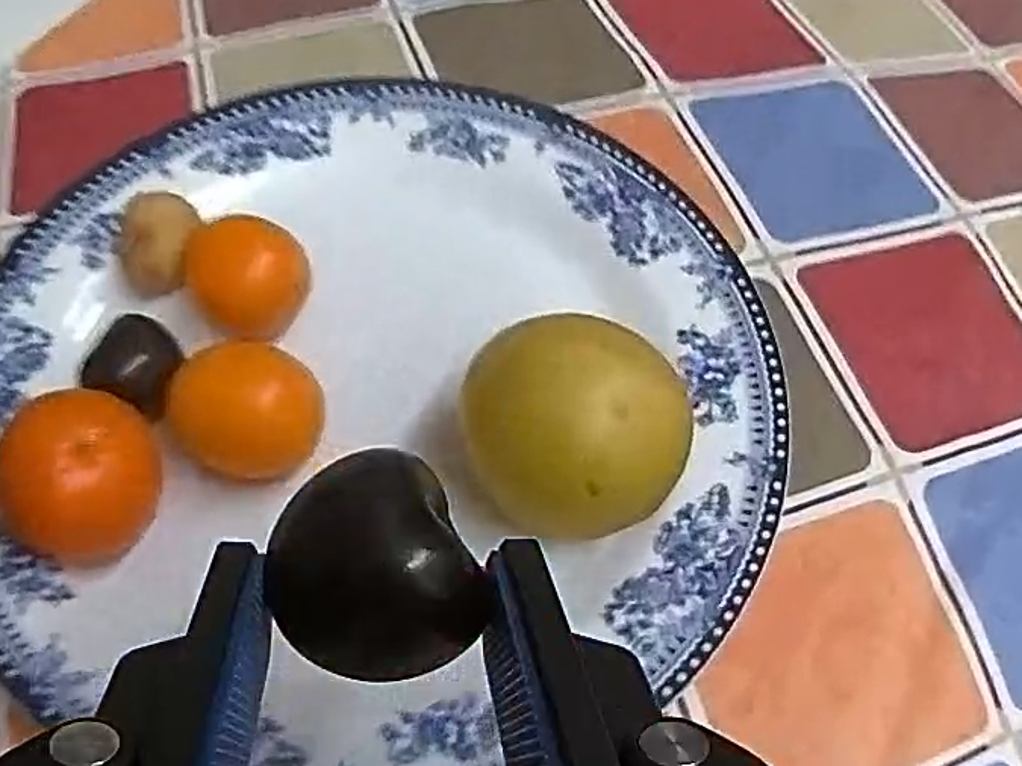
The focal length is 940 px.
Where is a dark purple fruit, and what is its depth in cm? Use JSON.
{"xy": [374, 585], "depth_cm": 10.4}
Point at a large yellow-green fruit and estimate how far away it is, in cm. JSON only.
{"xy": [576, 421], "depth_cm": 17.8}
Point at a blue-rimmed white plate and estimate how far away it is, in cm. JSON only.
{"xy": [441, 209], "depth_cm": 26.7}
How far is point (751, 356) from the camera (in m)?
0.22
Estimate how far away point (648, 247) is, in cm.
24.6
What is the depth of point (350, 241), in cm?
26.4
